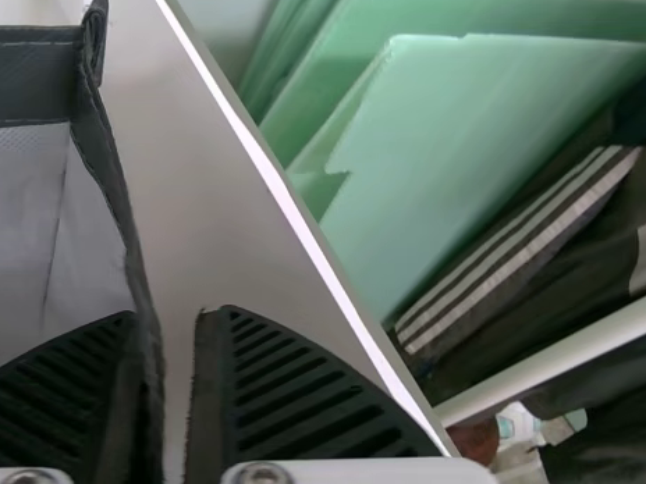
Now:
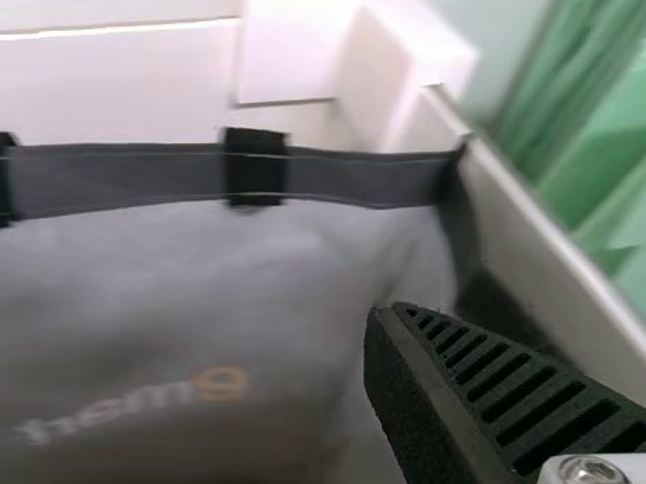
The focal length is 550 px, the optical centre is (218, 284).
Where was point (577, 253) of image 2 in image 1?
[254, 151]
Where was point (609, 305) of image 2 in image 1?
[277, 207]
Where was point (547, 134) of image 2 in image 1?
[293, 66]
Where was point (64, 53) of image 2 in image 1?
out of view
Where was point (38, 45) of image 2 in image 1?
out of view
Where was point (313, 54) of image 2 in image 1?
out of view
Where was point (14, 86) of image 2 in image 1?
out of view
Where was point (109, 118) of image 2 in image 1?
out of view
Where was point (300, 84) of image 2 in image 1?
out of view
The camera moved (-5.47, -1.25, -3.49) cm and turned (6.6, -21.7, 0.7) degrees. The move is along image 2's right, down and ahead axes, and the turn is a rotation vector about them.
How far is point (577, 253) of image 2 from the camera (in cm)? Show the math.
In image 1: (254, 151)
Lens distortion: small
Corrected for the turn = (254, 151) rotated by (-6.6, 21.7, -0.7) degrees = (475, 205)
Shift in x = 475 - 577 = -102 px
Pixels from centre = 475 - 218 = 257 px
Depth = (focal length * move right - pixels from centre * move ahead) / shift = (550 * (-5.47) - 257 * (-3.49)) / (-102) = (-3008.5 - (-896.93)) / (-102) = -2111.57 / (-102) = 20.7 cm
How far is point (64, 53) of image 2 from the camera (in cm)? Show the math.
In image 1: out of view, so can't triangulate
Estimated depth: about 28.5 cm
